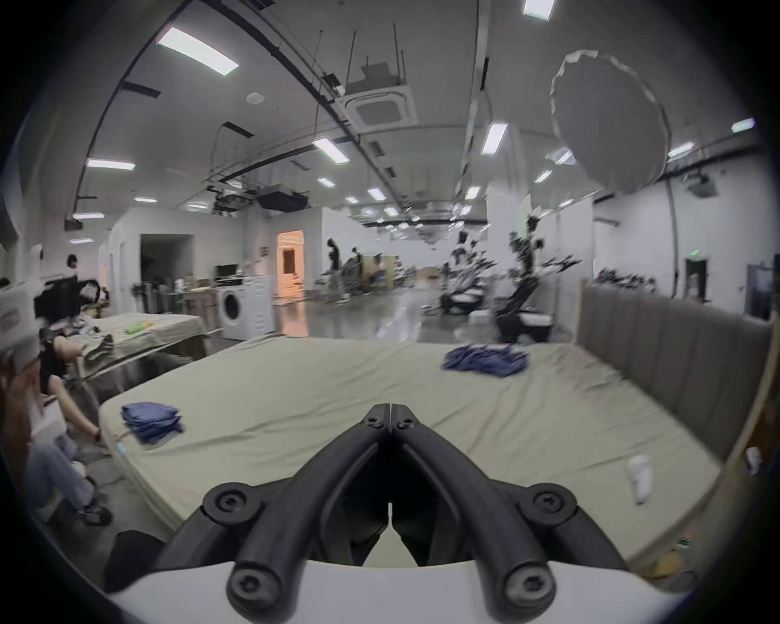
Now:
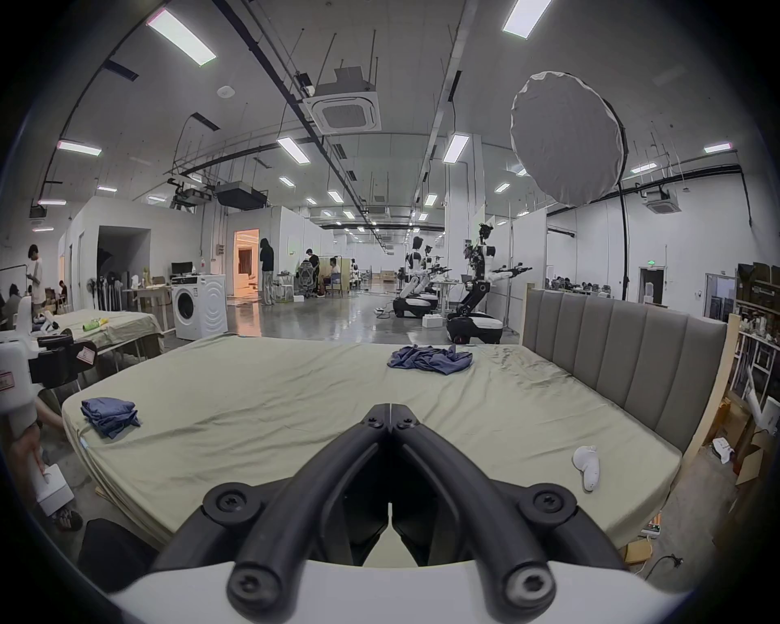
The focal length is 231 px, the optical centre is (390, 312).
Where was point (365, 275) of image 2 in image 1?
[409, 271]
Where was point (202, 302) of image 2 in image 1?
[249, 303]
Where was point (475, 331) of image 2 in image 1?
[523, 328]
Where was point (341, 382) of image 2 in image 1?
[395, 385]
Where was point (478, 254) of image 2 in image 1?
[526, 248]
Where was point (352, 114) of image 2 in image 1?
[386, 110]
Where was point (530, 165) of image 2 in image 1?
[576, 152]
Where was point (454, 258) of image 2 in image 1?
[499, 251]
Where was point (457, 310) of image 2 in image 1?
[506, 306]
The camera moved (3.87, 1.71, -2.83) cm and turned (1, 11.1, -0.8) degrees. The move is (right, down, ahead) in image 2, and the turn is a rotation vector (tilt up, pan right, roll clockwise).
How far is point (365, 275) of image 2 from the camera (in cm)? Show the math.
In image 1: (409, 271)
Lens distortion: small
Corrected for the turn = (409, 271) rotated by (-1, -11.1, 0.8) degrees = (365, 275)
Shift in x = 365 - 365 = 0 px, too small to triangulate
Depth by eye ≈ 783.1 cm
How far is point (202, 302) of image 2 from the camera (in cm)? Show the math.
In image 1: (249, 303)
Lens distortion: too large to triangulate
Depth by eye ≈ 227.5 cm
